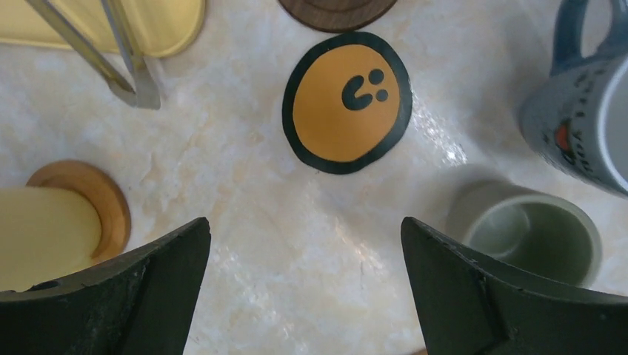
narrower than 2.7 inches, the orange coaster seen at (347, 96)?

Nope

If you measured from the camera, would the grey-blue mug seen at (574, 112) or the smaller mug seen at (520, 225) be closer?

grey-blue mug

